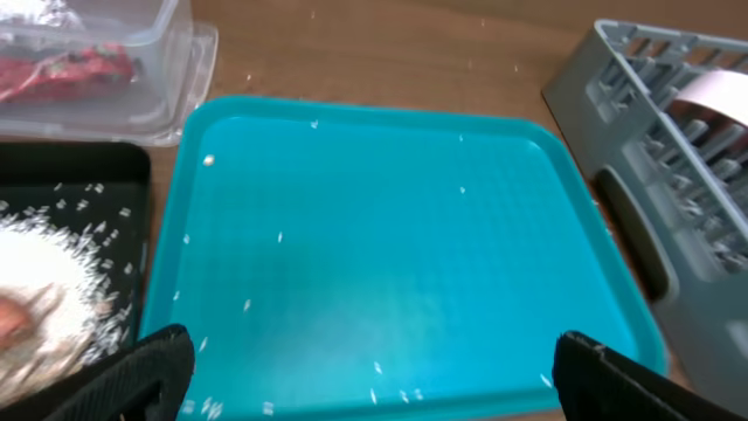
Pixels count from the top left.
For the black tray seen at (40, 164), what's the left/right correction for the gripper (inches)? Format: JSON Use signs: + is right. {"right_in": -10.1}
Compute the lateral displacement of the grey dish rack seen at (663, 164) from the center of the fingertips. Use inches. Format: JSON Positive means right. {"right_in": 11.0}
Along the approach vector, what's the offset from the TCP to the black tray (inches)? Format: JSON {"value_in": 8.0}
